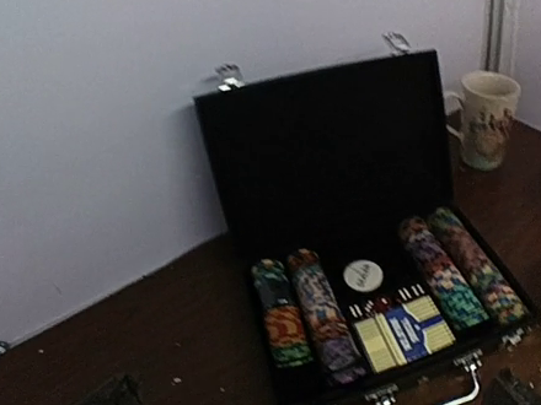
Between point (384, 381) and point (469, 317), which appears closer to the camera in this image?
point (384, 381)

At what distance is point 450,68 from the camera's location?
0.699 meters

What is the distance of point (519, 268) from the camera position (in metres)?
0.452

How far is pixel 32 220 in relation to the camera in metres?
0.456

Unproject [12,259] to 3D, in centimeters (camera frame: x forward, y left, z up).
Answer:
(46.2, 33.3, -7.4)

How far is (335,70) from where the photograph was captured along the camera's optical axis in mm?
446

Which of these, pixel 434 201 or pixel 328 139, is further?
pixel 434 201

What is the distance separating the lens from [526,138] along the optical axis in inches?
25.64

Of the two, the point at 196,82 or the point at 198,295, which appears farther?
the point at 198,295

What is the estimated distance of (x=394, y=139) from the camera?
0.484 m

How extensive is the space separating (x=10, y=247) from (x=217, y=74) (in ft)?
1.119

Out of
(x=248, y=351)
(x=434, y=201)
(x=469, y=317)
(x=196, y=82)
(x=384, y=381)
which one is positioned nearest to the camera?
(x=384, y=381)

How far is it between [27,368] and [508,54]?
1001mm

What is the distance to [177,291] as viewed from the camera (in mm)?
530

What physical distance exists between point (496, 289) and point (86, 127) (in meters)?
0.489

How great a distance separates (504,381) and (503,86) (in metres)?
0.611

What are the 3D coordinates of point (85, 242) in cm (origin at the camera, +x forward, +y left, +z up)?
(50.8, 24.4, -5.3)

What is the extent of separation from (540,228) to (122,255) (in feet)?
1.915

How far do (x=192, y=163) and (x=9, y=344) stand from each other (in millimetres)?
387

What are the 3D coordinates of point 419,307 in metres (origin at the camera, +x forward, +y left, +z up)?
(0.412, -0.158, -0.114)

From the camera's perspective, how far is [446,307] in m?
0.402

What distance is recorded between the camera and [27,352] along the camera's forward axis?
0.481 m

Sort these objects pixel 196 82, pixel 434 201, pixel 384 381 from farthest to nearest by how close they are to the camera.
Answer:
1. pixel 434 201
2. pixel 196 82
3. pixel 384 381
